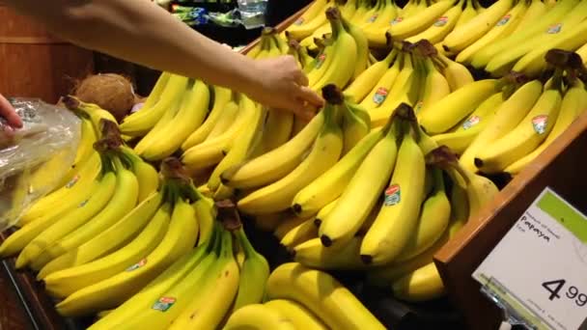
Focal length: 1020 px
- the banana @ 397,206 observed depth: 1123 millimeters
- distance from the coconut @ 107,93 to the banana @ 397,206: 1030 millimeters
- farther of the coconut and the bunch of bananas @ 407,80: the coconut
- point 536,183 z distance from camera: 1094 millimeters
